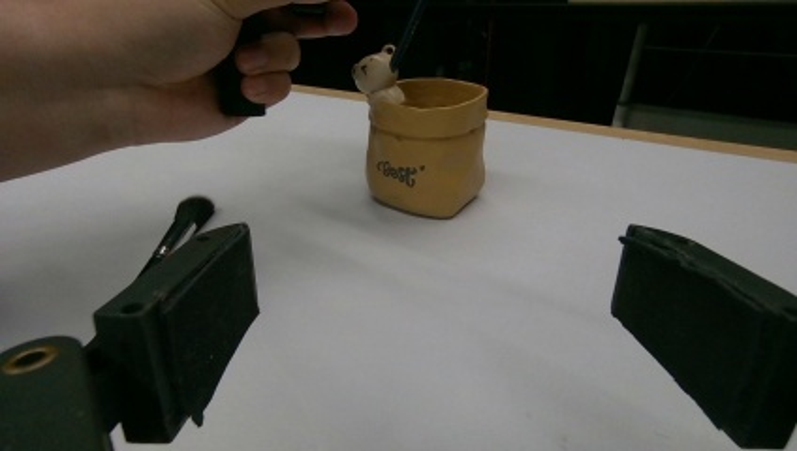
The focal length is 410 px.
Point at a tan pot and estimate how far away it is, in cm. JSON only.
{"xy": [427, 145], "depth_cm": 25.3}
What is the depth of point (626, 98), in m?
1.45
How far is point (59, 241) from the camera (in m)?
0.28
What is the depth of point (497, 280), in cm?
22.4
